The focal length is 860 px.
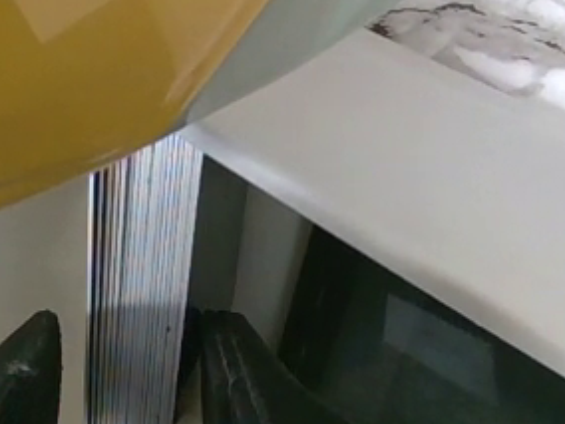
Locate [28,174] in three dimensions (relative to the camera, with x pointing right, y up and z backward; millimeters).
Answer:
(-26, 4, -87)

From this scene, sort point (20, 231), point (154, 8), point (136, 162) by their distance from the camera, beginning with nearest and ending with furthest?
point (154, 8) < point (136, 162) < point (20, 231)

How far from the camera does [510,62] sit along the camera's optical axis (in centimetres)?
15.4

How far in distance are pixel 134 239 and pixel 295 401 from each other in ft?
0.12

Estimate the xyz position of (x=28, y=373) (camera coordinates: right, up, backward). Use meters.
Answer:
(-0.033, -0.021, -0.110)

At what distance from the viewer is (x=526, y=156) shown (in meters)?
0.13

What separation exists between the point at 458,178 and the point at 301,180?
2.3 cm

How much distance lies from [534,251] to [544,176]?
2.4 centimetres

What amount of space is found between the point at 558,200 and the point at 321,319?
0.225 feet

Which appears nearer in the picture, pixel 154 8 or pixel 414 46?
pixel 154 8

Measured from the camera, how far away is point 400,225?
101mm

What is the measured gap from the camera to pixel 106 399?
13.9 centimetres

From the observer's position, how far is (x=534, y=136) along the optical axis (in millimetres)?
140

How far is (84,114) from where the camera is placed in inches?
3.51

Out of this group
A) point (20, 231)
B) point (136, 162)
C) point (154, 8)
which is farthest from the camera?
point (20, 231)

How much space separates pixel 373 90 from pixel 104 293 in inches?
2.02

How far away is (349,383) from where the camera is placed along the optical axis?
0.587ft

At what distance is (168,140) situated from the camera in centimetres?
11.4

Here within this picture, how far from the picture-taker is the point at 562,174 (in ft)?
0.43

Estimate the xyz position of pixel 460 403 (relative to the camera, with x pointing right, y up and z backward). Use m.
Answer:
(0.033, -0.036, -0.169)

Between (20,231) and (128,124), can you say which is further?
(20,231)

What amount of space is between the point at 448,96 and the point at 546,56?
0.02m
